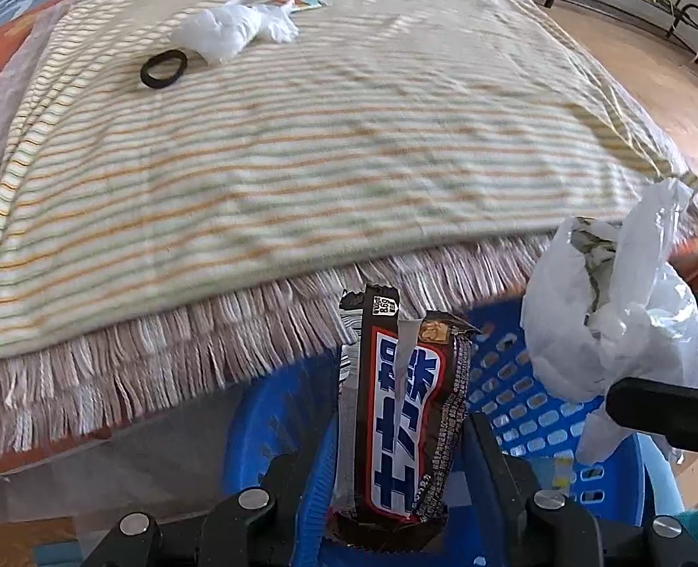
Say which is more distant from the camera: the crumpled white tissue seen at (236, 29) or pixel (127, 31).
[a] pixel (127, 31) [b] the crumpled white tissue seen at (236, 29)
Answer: [a] pixel (127, 31)
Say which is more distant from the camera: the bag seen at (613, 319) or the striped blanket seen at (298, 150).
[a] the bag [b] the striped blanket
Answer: [b] the striped blanket
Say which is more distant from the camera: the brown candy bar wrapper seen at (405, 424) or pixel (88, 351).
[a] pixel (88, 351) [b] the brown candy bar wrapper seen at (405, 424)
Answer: [a] pixel (88, 351)
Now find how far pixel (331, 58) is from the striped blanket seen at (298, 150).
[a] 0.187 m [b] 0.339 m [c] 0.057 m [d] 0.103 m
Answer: [d] 0.103 m
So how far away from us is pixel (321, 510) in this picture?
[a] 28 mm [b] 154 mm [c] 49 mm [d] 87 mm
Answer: [d] 87 mm
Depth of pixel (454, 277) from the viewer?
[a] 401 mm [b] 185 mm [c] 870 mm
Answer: [b] 185 mm
